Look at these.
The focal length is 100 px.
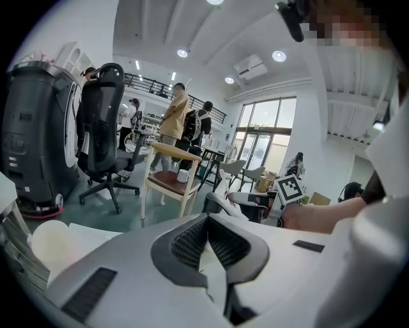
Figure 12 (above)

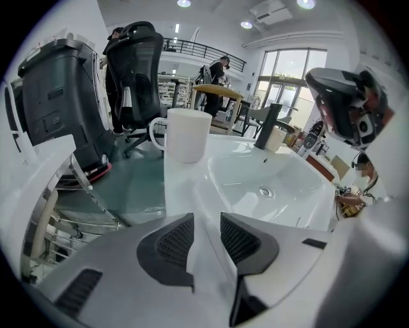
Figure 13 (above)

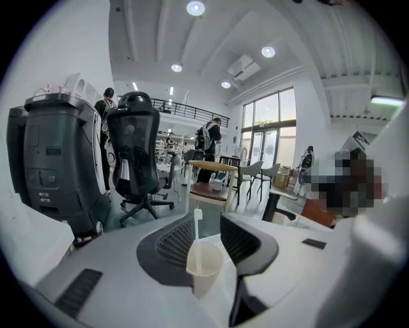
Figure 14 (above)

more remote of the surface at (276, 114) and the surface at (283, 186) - The surface at (276, 114)
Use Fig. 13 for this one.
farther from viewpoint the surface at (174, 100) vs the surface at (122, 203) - The surface at (174, 100)
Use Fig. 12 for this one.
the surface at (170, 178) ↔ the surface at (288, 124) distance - 4.77 m
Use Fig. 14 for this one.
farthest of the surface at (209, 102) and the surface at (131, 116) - The surface at (209, 102)
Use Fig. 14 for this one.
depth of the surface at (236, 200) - 1.67 m
